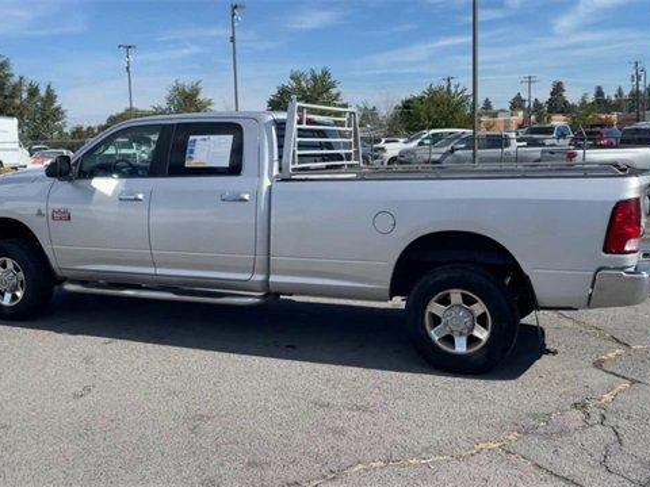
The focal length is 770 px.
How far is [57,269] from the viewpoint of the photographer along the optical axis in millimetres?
7082

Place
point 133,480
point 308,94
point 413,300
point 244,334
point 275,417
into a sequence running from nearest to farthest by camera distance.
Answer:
point 133,480, point 275,417, point 413,300, point 244,334, point 308,94

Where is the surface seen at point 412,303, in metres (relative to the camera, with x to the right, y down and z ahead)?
(0.63, 0.44, 5.64)

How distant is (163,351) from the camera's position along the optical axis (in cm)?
624

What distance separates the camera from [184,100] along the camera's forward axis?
56297mm

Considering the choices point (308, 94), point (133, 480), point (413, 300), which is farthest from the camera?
point (308, 94)

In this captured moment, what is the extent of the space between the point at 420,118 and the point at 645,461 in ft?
153

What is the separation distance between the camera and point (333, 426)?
4590 millimetres

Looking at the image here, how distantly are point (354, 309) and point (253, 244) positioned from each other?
199 cm

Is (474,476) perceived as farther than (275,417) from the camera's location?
No

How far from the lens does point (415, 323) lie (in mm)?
5649

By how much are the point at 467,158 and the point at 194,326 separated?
20378mm

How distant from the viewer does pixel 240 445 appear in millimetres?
4315

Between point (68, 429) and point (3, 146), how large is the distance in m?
35.4

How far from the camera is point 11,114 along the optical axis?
64.5 metres

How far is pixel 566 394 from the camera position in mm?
5158

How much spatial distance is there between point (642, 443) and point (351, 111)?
4728 millimetres

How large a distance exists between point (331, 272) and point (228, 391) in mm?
1261

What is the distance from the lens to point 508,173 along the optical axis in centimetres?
553

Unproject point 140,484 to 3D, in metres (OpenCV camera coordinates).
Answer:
(-0.93, 1.21, 3.85)

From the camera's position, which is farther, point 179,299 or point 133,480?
point 179,299

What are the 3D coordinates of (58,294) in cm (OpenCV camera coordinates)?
(-297, 57, 854)

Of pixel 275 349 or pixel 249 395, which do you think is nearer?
pixel 249 395
